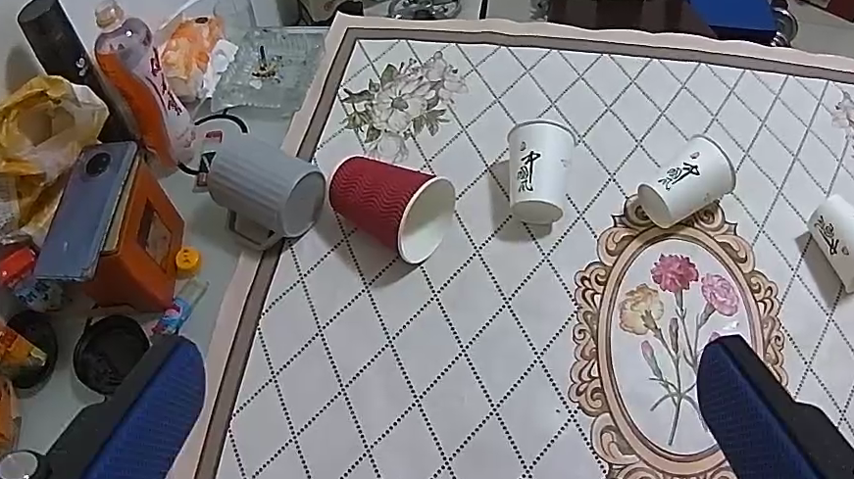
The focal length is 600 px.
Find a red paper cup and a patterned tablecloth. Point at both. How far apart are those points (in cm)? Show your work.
Red paper cup: at (391, 205), depth ≈ 53.5 cm
Patterned tablecloth: at (424, 380), depth ≈ 50.4 cm
Gap in the image plane ≈ 15.6 cm
Depth gap = 53.5 − 50.4 = 3.1 cm
Straight-line distance = √(gap in the image plane² + depth gap²) = √(15.6² + 3.1²) = 15.9 cm
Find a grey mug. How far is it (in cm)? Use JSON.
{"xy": [261, 189], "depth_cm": 56.1}
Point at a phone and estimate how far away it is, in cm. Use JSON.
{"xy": [88, 214], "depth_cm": 48.2}
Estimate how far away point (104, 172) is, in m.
0.513
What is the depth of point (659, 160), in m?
0.645
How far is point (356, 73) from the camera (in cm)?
75.9
